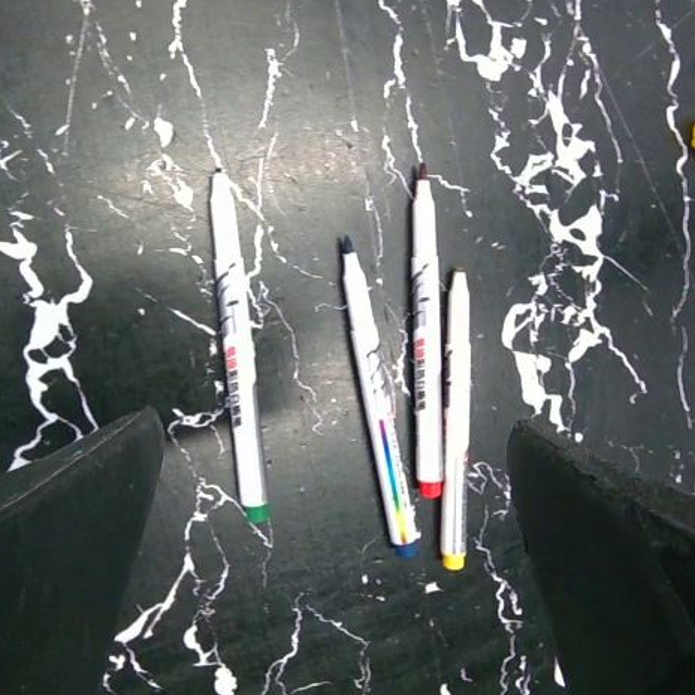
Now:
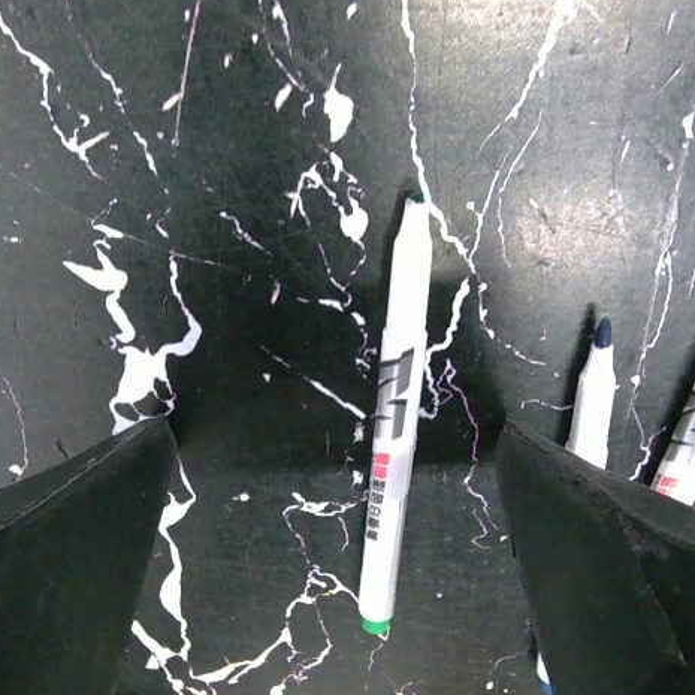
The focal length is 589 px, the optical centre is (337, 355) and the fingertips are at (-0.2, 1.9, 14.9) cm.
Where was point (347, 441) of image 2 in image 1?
[206, 355]
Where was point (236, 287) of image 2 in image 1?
[113, 246]
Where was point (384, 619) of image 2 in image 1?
[263, 504]
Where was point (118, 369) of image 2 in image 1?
[30, 320]
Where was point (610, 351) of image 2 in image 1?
[356, 258]
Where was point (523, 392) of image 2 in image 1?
[314, 299]
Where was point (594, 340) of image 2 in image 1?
[344, 253]
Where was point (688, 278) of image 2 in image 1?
[385, 211]
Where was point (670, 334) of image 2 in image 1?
[388, 247]
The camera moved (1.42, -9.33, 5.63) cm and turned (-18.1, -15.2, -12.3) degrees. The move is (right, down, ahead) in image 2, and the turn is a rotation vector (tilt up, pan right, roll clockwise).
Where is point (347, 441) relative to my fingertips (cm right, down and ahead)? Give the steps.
Match in image 1: (206, 355)
Lens distortion: small
Without the rotation = (206, 355) rotated by (18.1, 15.2, 12.3) degrees = (385, 153)
Parallax in y = 153 - 441 = -288 px
Pixels from centre = 153 - 355 = -202 px
Depth = (focal length · move down - pixels from centre · move ahead) / parallax = (589 · (-9.33) - (-202) · 5.63) / (-288) = (-5495.37 - (-1137.26)) / (-288) = -4358.11 / (-288) = 15.1 cm
Right of the camera = (x - centre x) · depth / focal length = (347 - 337) · 15.1 / 589 = 0.3 cm
Down from the camera = (y - centre y) · depth / focal length = (441 - 355) · 15.1 / 589 = 2.2 cm
Offset = (right, down, depth) - fingertips = (0.3, 2.2, 15.1) - (-0.2, 1.9, 14.9) = (0.5, 0.3, 0.2) cm
Would the fingertips close on that exact spot? yes
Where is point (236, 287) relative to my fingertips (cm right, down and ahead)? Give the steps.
Match in image 1: (113, 246)
Lens distortion: small
Without the rotation = (113, 246) rotated by (18.1, 15.2, 12.3) degrees = (313, 15)
Parallax in y = 15 - 287 = -272 px
Pixels from centre = 15 - 355 = -340 px
Depth = (focal length · move down - pixels from centre · move ahead) / parallax = (589 · (-9.33) - (-340) · 5.63) / (-272) = (-5495.37 - (-1914.2)) / (-272) = -3581.17 / (-272) = 13.2 cm
Right of the camera = (x - centre x) · depth / focal length = (236 - 337) · 13.2 / 589 = -2.3 cm
Down from the camera = (y - centre y) · depth / focal length = (287 - 355) · 13.2 / 589 = -1.5 cm
Offset = (right, down, depth) - fingertips = (-2.3, -1.5, 13.2) - (-0.2, 1.9, 14.9) = (-2.1, -3.4, -1.7) cm
Would the fingertips close on that exact spot? no
